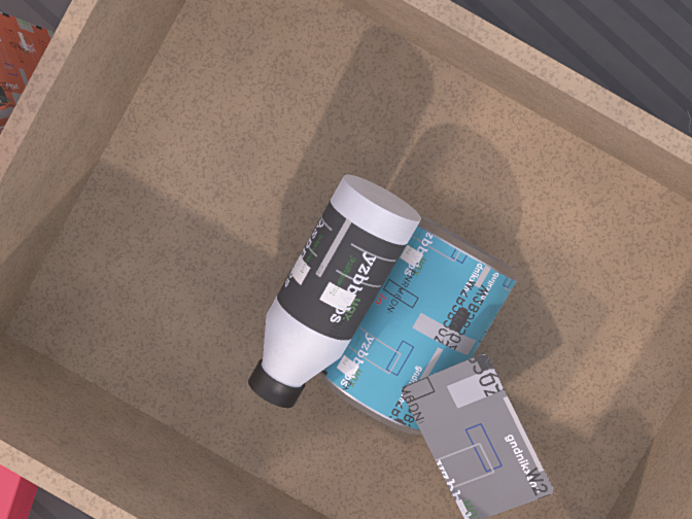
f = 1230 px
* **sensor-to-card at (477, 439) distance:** 676mm
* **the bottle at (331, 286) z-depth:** 658mm
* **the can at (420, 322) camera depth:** 679mm
